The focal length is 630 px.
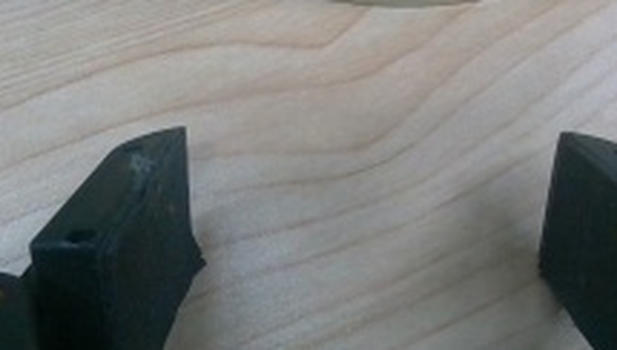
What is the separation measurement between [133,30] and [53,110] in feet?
0.078

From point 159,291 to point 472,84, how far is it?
75 mm

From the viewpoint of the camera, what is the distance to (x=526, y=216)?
0.110 meters

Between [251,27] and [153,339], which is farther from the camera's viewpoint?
[251,27]

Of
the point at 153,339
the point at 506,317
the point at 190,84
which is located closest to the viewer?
the point at 153,339

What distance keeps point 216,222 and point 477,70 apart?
6.0 centimetres

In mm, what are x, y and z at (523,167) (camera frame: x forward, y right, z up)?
(115, 40, 1)

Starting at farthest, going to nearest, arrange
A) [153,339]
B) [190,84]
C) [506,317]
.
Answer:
1. [190,84]
2. [506,317]
3. [153,339]

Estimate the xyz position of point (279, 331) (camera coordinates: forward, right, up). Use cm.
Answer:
(10.1, -0.5, -2.5)

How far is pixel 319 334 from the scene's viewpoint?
10.1cm

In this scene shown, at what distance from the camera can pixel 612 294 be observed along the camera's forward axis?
0.077 meters

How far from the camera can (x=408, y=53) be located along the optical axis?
127mm

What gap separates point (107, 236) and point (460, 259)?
0.206 ft

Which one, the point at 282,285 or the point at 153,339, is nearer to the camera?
the point at 153,339

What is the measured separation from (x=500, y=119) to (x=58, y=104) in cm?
8.6

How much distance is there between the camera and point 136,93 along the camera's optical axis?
0.123 metres

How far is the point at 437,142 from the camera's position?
117 mm

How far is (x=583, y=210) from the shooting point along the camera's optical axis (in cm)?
8.1

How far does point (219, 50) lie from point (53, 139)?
0.037 m

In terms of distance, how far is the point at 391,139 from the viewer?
0.118m

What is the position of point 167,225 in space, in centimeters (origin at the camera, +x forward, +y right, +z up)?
(8.3, -1.9, -0.7)

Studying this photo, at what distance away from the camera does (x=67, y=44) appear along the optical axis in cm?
12.8

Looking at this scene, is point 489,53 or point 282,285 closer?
point 282,285
